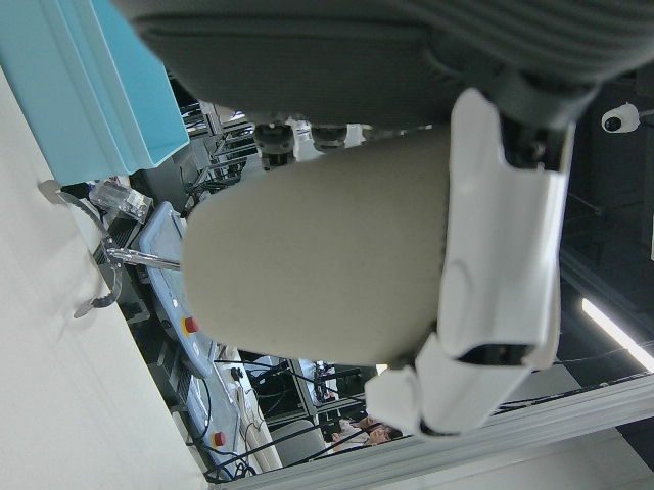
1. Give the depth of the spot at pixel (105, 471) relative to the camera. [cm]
approximately 52.5 cm
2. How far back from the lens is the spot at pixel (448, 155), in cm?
approximately 9.8 cm
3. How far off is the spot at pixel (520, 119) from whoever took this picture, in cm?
approximately 7.0 cm
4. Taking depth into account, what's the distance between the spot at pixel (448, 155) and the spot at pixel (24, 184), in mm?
approximately 549 mm
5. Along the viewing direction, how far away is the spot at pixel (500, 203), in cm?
approximately 7.4 cm
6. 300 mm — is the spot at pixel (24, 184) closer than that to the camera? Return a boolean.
false
